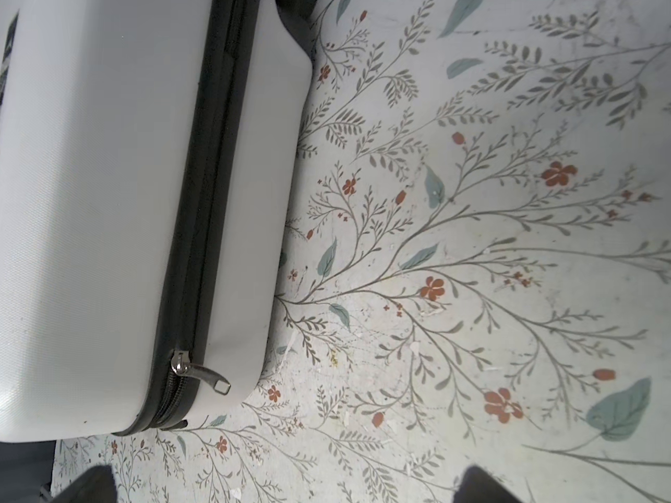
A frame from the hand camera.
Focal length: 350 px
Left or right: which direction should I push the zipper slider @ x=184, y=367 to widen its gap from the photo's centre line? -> Left
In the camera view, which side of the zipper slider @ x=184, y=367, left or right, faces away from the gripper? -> Left
